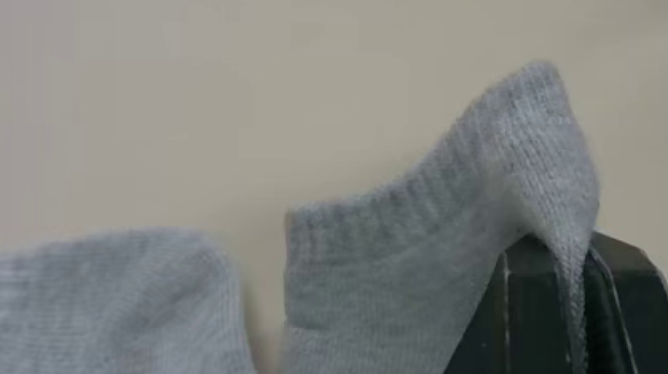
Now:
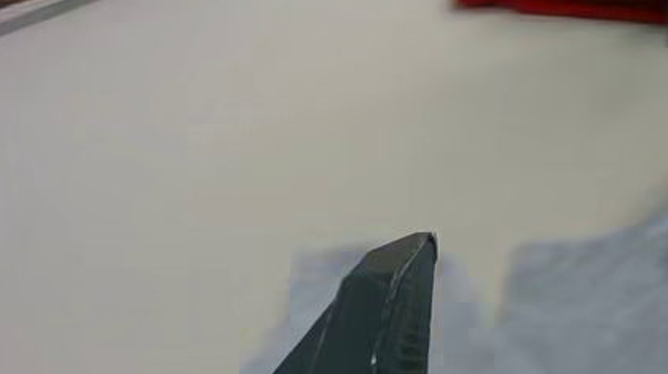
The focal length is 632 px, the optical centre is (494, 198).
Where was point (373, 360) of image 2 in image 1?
on the gripper
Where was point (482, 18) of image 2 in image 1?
out of view
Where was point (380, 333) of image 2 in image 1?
on the gripper
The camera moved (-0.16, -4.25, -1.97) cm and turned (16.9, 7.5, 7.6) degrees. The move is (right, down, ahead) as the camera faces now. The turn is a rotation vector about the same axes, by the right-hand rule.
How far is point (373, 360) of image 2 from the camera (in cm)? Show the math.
Match in image 1: it moves with the camera, so can't triangulate
Estimated depth ≈ 6.4 cm
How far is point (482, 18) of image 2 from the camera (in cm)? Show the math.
Match in image 1: out of view, so can't triangulate
Estimated depth ≈ 43.3 cm
